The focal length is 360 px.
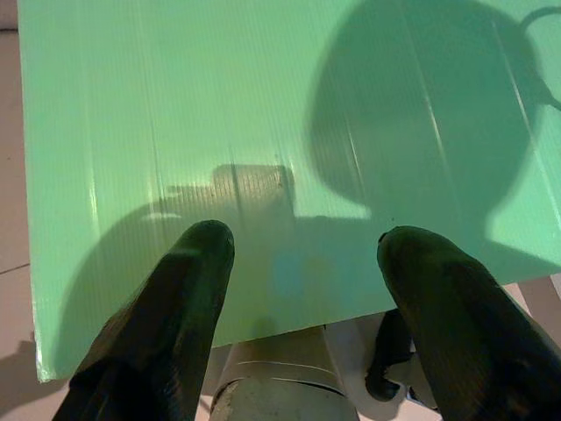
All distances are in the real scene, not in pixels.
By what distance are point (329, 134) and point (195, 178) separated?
0.089 meters

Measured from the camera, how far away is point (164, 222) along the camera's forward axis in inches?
8.42

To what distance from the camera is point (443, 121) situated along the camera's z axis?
9.25 inches

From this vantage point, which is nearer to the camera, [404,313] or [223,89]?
[404,313]

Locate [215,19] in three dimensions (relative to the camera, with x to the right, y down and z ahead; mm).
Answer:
(-46, -129, 239)

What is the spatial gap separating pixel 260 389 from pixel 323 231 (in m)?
0.095

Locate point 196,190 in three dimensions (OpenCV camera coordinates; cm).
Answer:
(-5.3, -1.2, 21.8)

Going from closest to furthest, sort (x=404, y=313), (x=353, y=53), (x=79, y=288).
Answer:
(x=404, y=313) < (x=79, y=288) < (x=353, y=53)

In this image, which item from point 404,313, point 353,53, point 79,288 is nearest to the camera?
point 404,313

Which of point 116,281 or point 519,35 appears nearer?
point 116,281

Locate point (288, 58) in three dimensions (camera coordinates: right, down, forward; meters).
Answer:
(0.004, -0.102, 0.237)

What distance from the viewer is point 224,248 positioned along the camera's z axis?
98 mm

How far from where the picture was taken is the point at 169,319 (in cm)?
6.3

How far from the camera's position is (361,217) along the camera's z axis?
220 millimetres

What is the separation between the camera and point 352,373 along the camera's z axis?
2.335 ft

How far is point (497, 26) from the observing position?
251 millimetres

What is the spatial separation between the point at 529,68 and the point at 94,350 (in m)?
0.303

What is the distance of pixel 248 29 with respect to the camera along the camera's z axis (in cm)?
23.9

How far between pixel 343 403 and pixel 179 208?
146mm

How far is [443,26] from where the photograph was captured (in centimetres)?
24.7

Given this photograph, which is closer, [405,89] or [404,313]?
[404,313]

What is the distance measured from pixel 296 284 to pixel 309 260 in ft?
0.053

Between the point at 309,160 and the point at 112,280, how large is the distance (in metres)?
0.139
